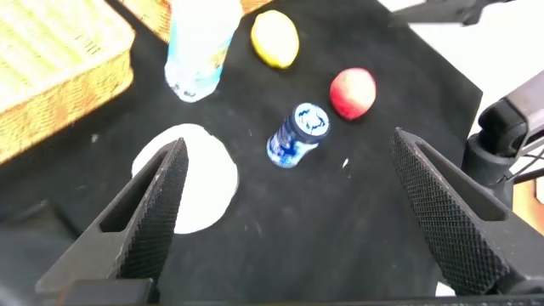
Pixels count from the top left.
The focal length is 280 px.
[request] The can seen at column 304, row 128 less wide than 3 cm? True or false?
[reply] false
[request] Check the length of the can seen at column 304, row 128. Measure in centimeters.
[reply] around 8.9 cm
